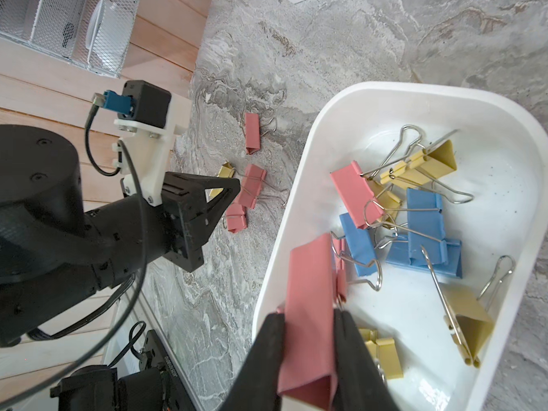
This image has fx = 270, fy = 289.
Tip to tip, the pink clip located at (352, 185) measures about 51 millimeters.
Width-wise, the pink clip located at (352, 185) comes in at 26 millimeters.
